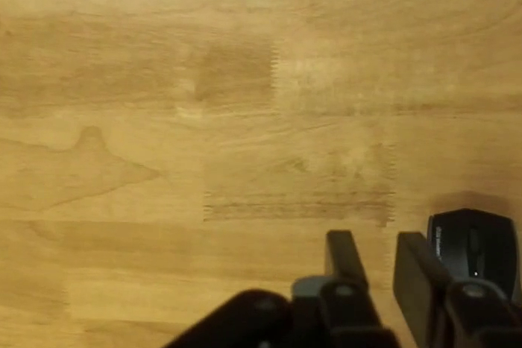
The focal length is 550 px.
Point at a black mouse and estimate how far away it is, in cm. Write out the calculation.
Pixel: (470, 235)
Opposite edges: (428, 224), (519, 264)
Apparent size = sqrt((519 - 428)^2 + (264 - 224)^2) = 99 px
True size ≈ 6.2 cm
Depth = focal length * true size / apparent size = 550 * 6.2 / 99 = 34.4 cm
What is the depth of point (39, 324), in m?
0.439
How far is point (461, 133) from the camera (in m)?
0.367
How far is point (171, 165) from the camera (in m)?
0.402
